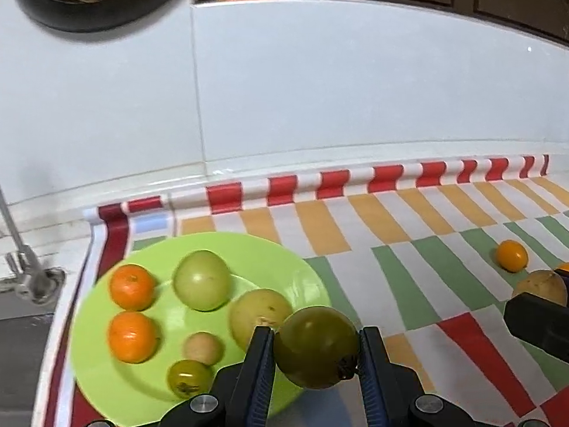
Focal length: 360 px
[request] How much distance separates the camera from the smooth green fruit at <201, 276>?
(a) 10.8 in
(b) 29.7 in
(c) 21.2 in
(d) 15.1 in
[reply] a
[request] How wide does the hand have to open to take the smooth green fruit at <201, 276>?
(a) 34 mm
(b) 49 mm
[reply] b
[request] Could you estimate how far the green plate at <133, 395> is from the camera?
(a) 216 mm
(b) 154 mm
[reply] a
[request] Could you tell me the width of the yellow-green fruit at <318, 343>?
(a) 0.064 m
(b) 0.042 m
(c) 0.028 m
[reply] c
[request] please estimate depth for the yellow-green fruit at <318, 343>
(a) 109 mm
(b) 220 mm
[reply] a
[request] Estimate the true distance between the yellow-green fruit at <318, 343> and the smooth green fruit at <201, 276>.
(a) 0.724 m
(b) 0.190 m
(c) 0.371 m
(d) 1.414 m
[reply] b
